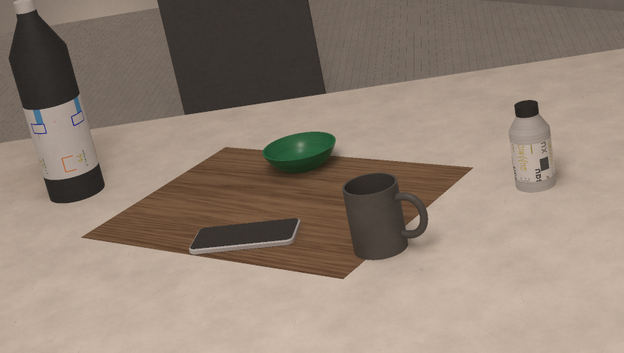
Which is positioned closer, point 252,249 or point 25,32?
point 252,249

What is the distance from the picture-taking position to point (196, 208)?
5.518 ft

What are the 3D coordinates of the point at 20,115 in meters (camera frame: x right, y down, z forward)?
(-1.218, -0.254, 4.876)

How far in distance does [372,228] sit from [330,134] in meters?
0.381

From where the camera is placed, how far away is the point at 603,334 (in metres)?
1.177

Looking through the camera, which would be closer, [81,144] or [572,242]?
[572,242]

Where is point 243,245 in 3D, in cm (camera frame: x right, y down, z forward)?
(-8.9, 8.9, 151.7)

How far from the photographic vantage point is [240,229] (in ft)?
5.125

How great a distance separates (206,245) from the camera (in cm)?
153.6

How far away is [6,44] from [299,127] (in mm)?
4571

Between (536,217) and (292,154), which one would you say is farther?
(292,154)

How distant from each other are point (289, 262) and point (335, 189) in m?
0.218

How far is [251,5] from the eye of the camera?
4034 mm

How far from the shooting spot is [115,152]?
77.93 inches

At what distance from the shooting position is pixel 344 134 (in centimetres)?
185.2

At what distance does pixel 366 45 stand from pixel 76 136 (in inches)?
126.32

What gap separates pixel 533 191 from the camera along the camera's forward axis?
1.519 m

